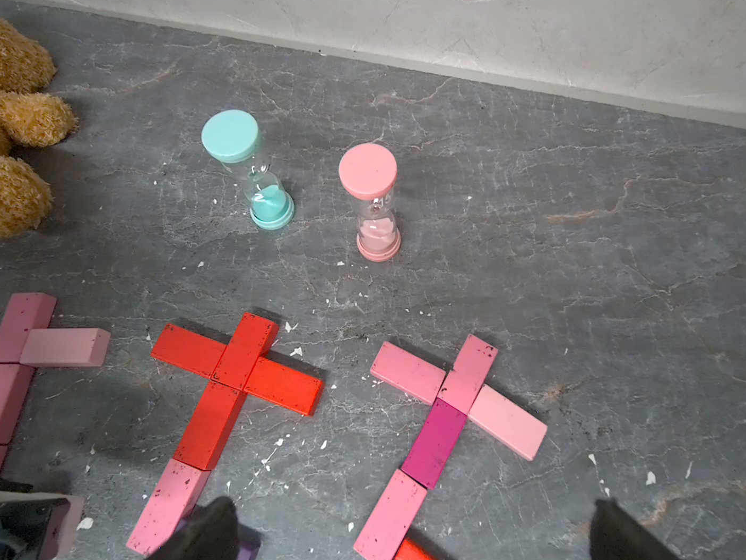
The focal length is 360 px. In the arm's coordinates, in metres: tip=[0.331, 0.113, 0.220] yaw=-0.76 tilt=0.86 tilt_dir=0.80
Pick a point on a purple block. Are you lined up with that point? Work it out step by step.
Purple block: at (446, 421)
Going straight down, the gripper lands at: (416, 487)
Error right in the image: about 0.024 m
Error up in the image: about 0.046 m
Image right, in the arm's axes = (cos(yaw), sin(yaw)) = (cos(-0.76), sin(-0.76)) = (0.725, -0.689)
Image up, in the arm's axes = (-sin(yaw), cos(yaw)) = (0.689, 0.725)
Move = error right * image right + error up * image up = 0.024 * (0.725, -0.689) + 0.046 * (0.689, 0.725) = (0.049, 0.017) m
Goal = tip + move = (0.331, 0.113) + (0.049, 0.017) = (0.380, 0.130) m
Length of the move = sqrt(0.049^2 + 0.017^2) = 0.052 m
Lined up (within 0.02 m)? 0.052 >= 0.02, so no
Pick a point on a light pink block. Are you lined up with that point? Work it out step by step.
Light pink block: at (53, 347)
Going straight down, the gripper lands at: (416, 487)
Error right in the image: about -0.313 m
Error up in the image: about 0.098 m
Image right, in the arm's axes = (cos(yaw), sin(yaw)) = (cos(-0.76), sin(-0.76)) = (0.725, -0.689)
Image up, in the arm's axes = (-sin(yaw), cos(yaw)) = (0.689, 0.725)
Move = error right * image right + error up * image up = -0.313 * (0.725, -0.689) + 0.098 * (0.689, 0.725) = (-0.159, 0.287) m
Goal = tip + move = (0.331, 0.113) + (-0.159, 0.287) = (0.172, 0.400) m
Length of the move = sqrt((-0.159)^2 + 0.287^2) = 0.328 m
Lined up (within 0.02 m)? 0.328 >= 0.02, so no
